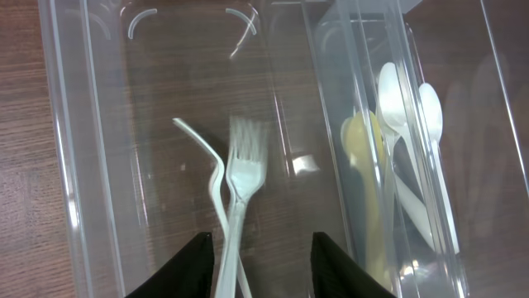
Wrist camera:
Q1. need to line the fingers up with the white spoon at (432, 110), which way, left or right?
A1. right

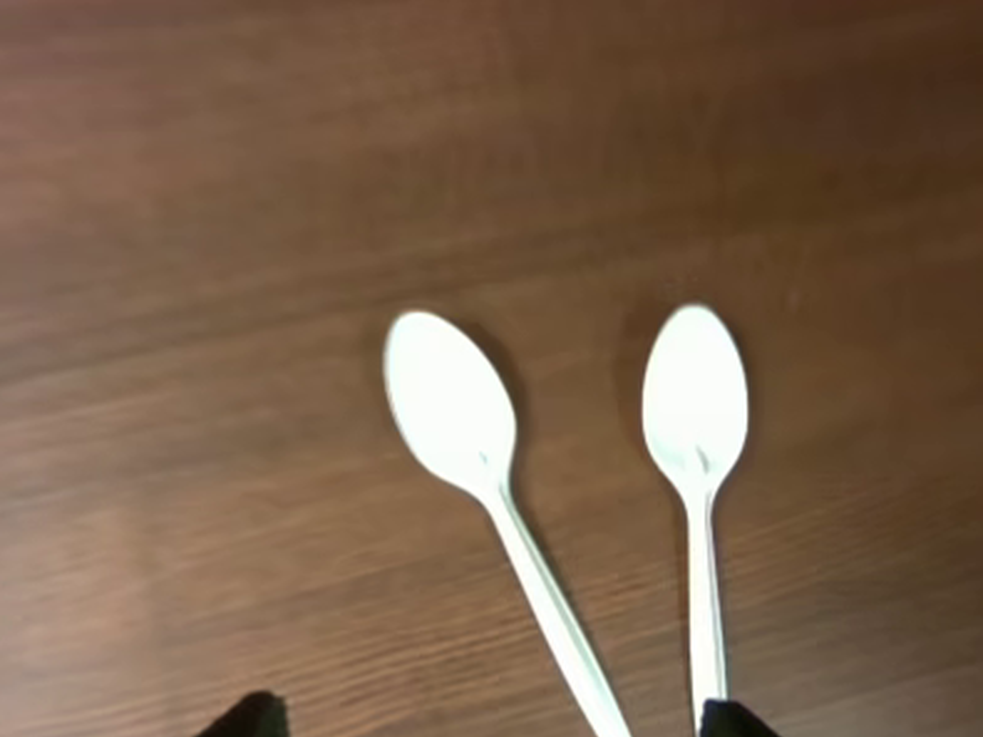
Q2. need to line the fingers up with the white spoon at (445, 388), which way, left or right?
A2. left

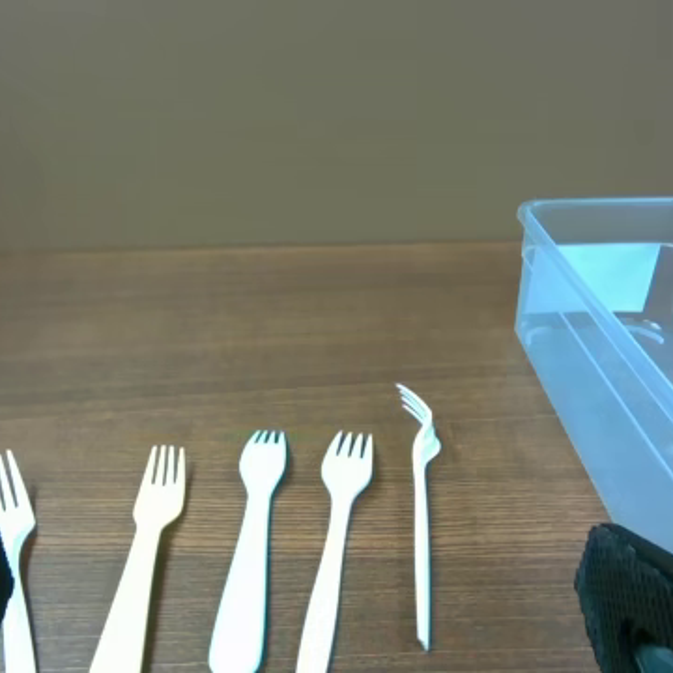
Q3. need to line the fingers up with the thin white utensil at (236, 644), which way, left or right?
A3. left

